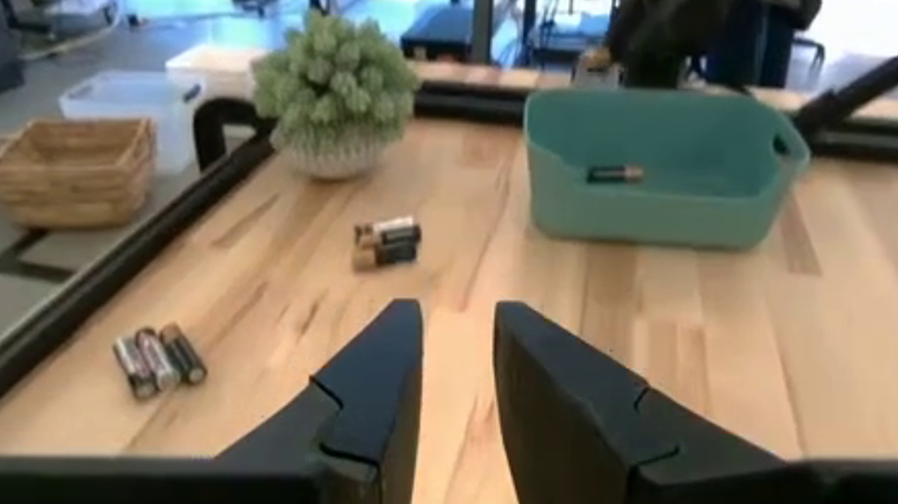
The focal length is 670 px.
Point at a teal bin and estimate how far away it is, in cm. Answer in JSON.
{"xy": [717, 151], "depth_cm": 59.3}
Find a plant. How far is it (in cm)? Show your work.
Position in the image: (338, 81)
Endpoints: (256, 83), (417, 83)
Size in pixels = 417 − 256 = 161 px
Real size ≈ 14.0 cm
Distance from the camera = focal length × real size ÷ size in pixels = 670 × 14.0 ÷ 161 = 58.3 cm
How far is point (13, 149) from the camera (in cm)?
222.3
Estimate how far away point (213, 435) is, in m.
0.37
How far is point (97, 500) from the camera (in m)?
0.04
